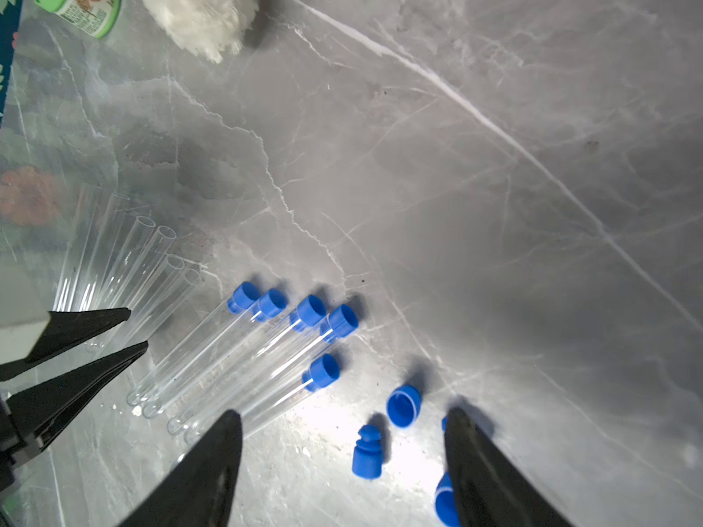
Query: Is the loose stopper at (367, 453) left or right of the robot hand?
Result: My answer: right.
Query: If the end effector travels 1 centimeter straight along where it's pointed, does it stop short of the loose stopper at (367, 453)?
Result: Yes
